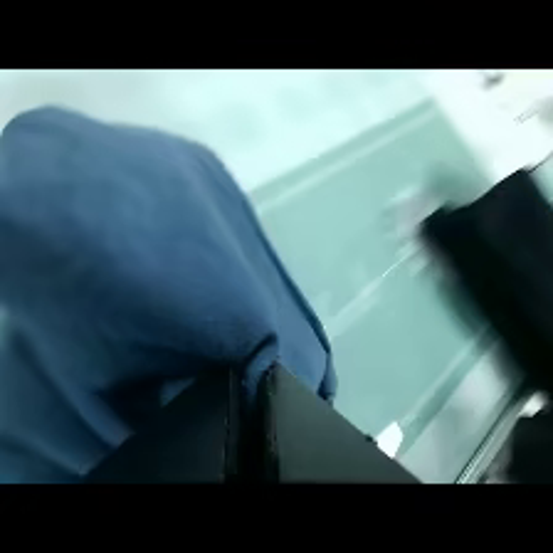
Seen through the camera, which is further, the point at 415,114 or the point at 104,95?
the point at 415,114

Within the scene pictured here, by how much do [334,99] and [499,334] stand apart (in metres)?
0.292

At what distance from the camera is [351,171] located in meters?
0.562

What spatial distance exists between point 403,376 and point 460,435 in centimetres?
8.7

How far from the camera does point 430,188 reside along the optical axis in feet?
2.023

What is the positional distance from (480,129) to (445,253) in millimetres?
199

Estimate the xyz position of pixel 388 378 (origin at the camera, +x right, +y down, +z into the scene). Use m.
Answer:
(0.111, 0.079, 0.503)

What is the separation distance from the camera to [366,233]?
1.786 ft

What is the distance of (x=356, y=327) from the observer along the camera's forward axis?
503 mm

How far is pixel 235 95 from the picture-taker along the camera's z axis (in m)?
0.518

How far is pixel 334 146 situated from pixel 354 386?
22.8cm

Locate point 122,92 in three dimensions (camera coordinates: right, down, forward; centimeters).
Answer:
(-10.3, -14.8, 45.2)

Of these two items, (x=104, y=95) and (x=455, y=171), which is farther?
(x=455, y=171)

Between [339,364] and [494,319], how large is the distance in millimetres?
223

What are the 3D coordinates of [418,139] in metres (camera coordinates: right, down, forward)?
(0.171, -0.156, 0.630)

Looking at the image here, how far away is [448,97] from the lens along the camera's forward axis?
26.90 inches

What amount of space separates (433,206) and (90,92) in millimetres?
356

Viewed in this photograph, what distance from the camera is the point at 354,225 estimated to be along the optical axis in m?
0.539

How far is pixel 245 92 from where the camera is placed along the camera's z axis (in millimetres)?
526

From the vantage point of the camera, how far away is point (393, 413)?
494 millimetres
